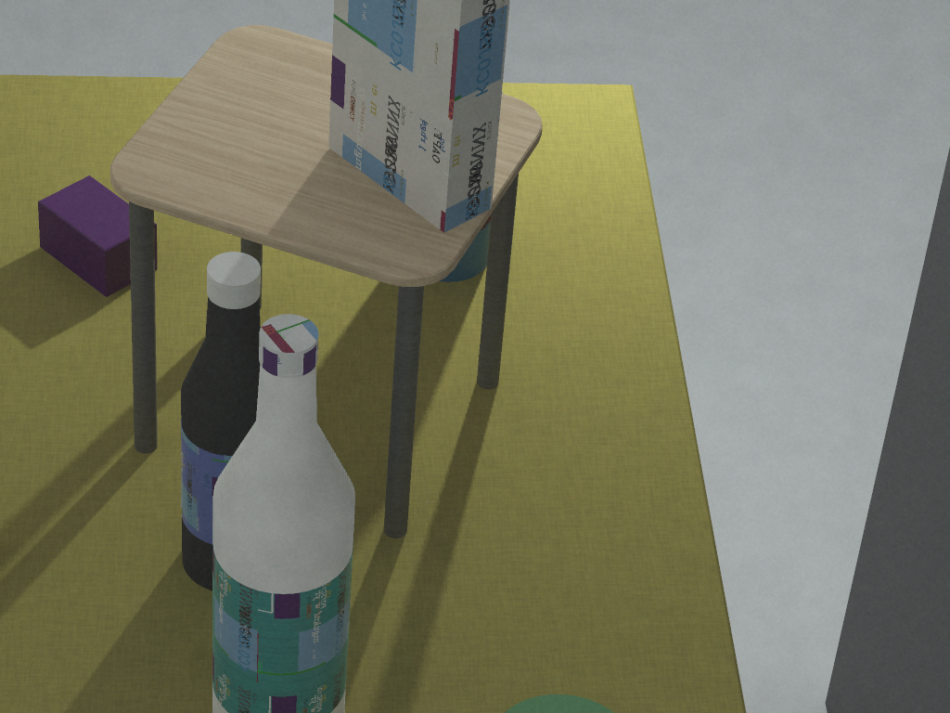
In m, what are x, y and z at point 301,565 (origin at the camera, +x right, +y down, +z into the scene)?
(-0.092, 0.111, 1.452)

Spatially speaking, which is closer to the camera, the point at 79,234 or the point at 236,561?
the point at 236,561

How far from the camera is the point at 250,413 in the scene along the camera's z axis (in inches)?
62.08

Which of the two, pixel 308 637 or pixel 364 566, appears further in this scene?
pixel 364 566

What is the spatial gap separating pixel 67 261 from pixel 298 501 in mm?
506

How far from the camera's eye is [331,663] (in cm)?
152.0

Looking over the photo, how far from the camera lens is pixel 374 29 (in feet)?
5.112

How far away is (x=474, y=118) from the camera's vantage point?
1552mm

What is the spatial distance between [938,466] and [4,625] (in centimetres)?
86.2

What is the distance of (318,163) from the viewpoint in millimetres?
1634

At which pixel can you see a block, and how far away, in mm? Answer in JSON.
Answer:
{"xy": [89, 234], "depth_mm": 1851}

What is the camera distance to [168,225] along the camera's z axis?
6.331 feet

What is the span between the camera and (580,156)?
6.632 feet

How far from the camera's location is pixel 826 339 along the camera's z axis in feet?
9.850

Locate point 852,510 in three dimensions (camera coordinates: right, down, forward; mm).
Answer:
(385, 157, 2803)

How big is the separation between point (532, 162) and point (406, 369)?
0.428 meters

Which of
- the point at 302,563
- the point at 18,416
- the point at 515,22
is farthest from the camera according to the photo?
the point at 515,22

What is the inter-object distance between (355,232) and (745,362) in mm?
1426
